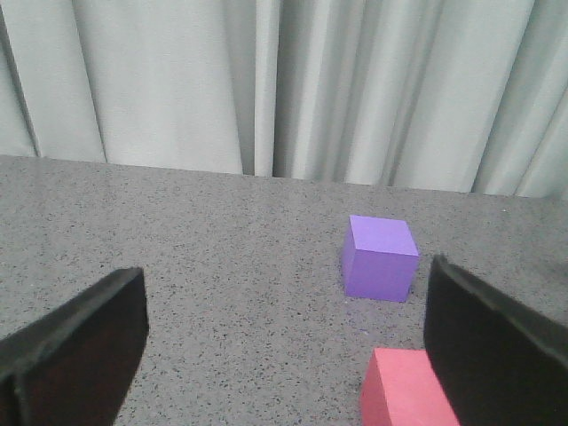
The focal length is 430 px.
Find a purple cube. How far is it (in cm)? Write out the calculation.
Position in the image: (379, 261)
Edges: (375, 298), (385, 218)
Span in the image = √((385 - 375)² + (298 - 218)²) = 81 px
Actual span ≈ 8.2 cm
Depth = focal length · actual span / span in the image = 430 · 8.2 / 81 = 43.5 cm
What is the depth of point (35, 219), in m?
0.504
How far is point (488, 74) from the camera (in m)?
0.581
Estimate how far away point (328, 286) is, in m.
0.451
